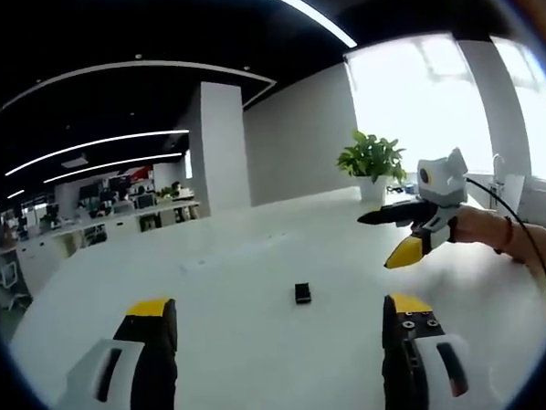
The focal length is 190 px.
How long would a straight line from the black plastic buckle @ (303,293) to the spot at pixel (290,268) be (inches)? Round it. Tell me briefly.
Around 3 inches.

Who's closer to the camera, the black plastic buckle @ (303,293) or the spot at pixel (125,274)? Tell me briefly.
The black plastic buckle @ (303,293) sits closer.

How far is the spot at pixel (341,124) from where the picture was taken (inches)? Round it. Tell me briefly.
I'd estimate 88 inches.

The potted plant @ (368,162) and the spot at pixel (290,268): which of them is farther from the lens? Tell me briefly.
The potted plant @ (368,162) is further.

